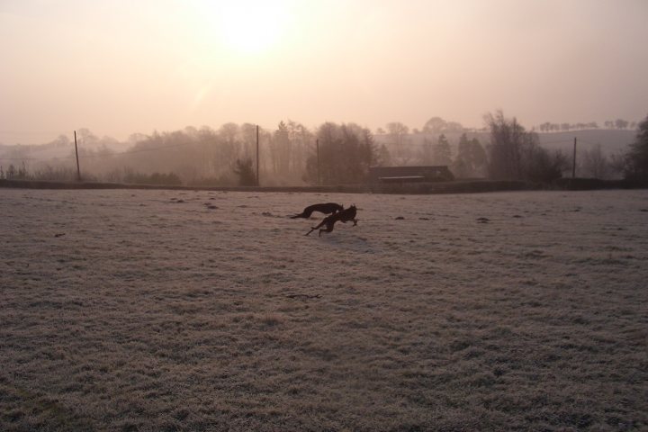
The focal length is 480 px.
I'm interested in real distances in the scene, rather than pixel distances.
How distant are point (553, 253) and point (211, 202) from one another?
11.1 m

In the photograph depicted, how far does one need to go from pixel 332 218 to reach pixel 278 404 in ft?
22.6

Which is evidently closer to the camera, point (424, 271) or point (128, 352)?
point (128, 352)

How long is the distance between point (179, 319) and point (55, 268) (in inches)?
114

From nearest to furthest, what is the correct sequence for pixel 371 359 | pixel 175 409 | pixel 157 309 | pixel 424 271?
pixel 175 409 → pixel 371 359 → pixel 157 309 → pixel 424 271

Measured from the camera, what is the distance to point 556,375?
3.94 metres

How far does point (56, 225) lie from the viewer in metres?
10.1

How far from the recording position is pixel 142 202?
15195 mm

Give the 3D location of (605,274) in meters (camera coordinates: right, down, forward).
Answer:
(4.03, 0.84, 6.93)

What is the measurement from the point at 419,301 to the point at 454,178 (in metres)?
52.9

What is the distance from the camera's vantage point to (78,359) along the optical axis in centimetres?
426

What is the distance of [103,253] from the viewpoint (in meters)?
7.79

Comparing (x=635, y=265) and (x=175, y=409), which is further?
(x=635, y=265)

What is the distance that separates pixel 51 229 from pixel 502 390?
9.12 meters

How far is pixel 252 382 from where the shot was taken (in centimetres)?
386

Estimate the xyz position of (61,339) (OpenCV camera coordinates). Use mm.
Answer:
(-2512, 1185, 4633)

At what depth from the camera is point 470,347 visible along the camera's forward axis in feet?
14.6

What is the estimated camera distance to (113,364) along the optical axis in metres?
4.17

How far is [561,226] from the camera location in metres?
12.1

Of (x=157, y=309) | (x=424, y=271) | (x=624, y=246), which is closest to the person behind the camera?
(x=157, y=309)

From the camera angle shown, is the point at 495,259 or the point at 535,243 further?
the point at 535,243

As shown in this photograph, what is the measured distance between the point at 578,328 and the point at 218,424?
3.67 metres

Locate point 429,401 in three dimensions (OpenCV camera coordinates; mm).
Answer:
(785, 1379, 3590)
